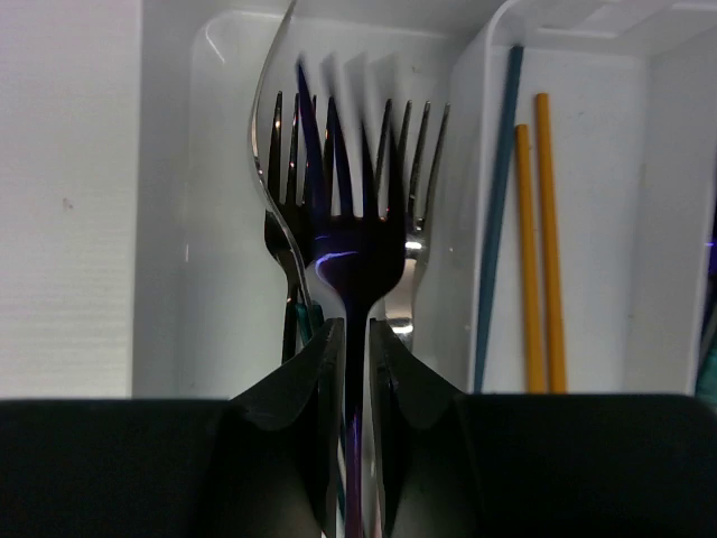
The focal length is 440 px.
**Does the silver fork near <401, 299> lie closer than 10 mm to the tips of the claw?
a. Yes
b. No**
b. No

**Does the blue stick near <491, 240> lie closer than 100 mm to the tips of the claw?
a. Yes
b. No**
a. Yes

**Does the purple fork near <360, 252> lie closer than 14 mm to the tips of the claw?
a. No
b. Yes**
a. No

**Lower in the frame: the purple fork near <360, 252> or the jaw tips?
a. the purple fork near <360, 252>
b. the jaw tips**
b. the jaw tips

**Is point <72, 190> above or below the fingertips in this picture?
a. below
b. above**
b. above

